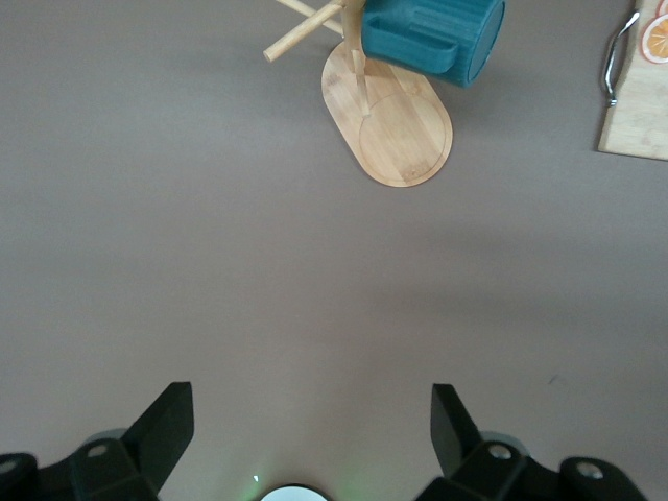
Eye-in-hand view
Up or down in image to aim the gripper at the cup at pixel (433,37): up
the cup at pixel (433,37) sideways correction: 3.4 inches to the right
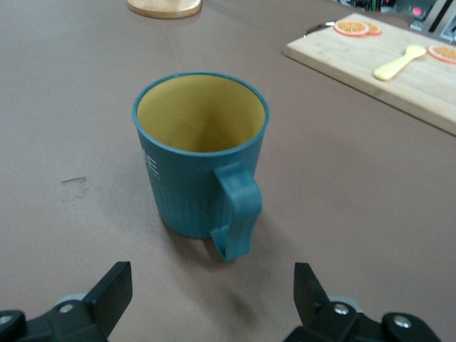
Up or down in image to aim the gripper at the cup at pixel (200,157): up
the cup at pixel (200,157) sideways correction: 0.2 inches to the left
